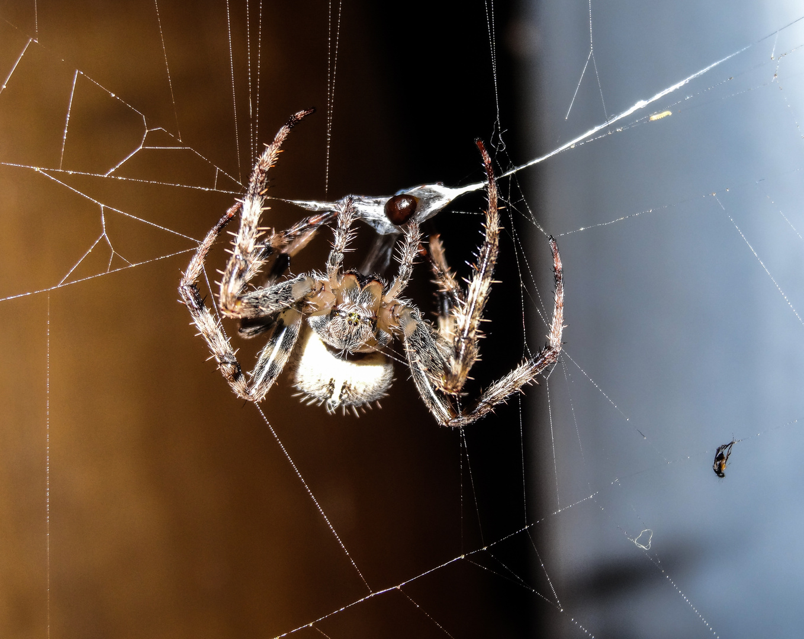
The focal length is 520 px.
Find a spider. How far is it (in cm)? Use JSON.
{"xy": [355, 310], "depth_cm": 4.1}
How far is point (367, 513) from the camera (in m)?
0.057
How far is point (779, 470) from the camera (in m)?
0.049
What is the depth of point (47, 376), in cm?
3.8
